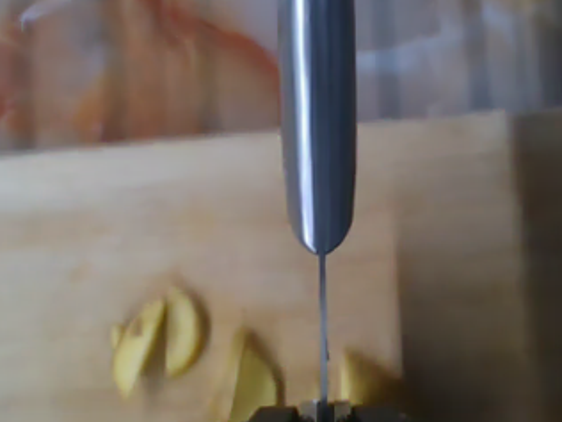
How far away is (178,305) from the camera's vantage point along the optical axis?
1.048ft

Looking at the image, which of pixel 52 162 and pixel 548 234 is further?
pixel 52 162

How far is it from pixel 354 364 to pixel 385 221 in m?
0.057

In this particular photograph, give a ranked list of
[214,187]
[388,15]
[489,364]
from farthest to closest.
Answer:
1. [388,15]
2. [214,187]
3. [489,364]

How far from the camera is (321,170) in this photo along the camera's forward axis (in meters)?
0.166

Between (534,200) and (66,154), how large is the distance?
19.1 cm

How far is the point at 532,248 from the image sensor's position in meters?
0.312

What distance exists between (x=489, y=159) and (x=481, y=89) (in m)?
0.039

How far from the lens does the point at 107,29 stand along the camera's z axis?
1.189 feet

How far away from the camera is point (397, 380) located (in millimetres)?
310

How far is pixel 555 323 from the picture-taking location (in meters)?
0.307

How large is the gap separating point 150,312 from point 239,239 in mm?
44

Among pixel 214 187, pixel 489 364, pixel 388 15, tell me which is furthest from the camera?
pixel 388 15

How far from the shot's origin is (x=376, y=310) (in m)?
0.314

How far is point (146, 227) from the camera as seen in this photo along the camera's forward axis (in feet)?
1.077

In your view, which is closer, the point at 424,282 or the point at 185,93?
the point at 424,282

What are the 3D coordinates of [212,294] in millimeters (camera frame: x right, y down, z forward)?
(-27, 33, 321)

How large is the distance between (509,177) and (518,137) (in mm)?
17

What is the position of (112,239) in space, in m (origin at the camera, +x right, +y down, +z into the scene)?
(-0.067, 0.011, 0.329)

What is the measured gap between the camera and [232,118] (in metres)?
0.351

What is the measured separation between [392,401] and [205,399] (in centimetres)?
7.2

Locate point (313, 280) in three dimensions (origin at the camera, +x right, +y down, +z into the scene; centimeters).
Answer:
(1.3, 2.7, 31.8)
